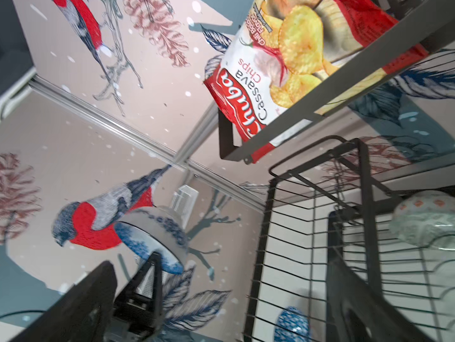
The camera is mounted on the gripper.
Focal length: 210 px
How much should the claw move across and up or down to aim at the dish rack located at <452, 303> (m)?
right by 0.336 metres, then down by 0.237 metres
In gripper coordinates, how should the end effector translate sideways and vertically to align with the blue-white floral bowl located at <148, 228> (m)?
left by 0.095 metres, then down by 0.127 metres
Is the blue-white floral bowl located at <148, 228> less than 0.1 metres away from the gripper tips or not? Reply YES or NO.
NO
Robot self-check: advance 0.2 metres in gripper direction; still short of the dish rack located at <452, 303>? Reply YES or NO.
NO
